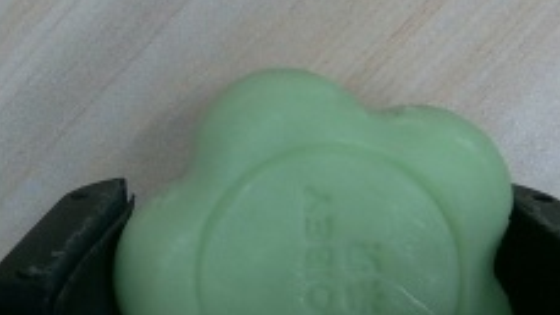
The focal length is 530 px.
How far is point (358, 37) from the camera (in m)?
0.112
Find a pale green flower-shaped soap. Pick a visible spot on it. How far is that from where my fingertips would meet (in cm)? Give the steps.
Where the fingertips would meet: at (305, 211), depth ~ 11.2 cm
Pale green flower-shaped soap: at (309, 286), depth ~ 7.1 cm
Ahead = object depth - fingertip depth = 7.1 - 11.2 = -4.1 cm
Right of the fingertips ~ -0.3 cm
Down from the fingertips ~ 0.8 cm
Total distance = sqrt(ahead**2 + right**2 + down**2) = sqrt((-4.1)**2 + (-0.3)**2 + 0.8**2) = 4.2 cm
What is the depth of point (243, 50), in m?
0.112
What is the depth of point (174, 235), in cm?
7.2
